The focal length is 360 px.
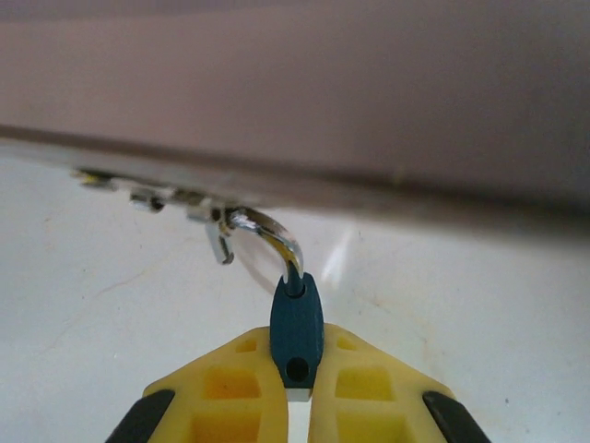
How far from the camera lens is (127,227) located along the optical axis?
14.7 centimetres

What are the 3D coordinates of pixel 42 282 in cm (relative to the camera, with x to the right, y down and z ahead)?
(-11.6, 2.8, 16.5)

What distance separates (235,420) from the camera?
6.2 centimetres

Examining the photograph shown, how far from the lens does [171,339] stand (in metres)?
0.139

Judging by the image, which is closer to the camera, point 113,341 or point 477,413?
point 477,413

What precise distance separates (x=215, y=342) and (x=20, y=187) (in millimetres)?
124

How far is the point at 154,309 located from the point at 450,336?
107 millimetres

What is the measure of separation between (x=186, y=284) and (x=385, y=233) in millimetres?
76

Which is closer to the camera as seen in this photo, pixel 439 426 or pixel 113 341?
pixel 439 426

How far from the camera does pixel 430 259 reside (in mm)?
106

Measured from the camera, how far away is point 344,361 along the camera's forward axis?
78 mm

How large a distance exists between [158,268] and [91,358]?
55 mm

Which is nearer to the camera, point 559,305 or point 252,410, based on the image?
point 252,410

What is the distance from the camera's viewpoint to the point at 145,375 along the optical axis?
0.473ft

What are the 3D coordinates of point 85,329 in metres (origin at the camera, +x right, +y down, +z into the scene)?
(-0.090, 0.047, 0.156)

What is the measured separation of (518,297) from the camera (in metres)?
0.098

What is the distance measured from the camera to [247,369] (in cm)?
7.4

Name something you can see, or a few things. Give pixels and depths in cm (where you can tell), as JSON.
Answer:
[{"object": "padlock", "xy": [297, 323], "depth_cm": 8.3}, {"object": "clasp", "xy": [175, 197]}]
